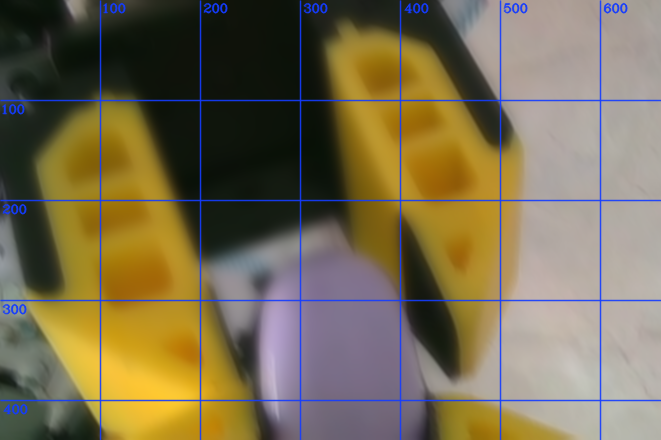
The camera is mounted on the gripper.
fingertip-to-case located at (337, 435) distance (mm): 18
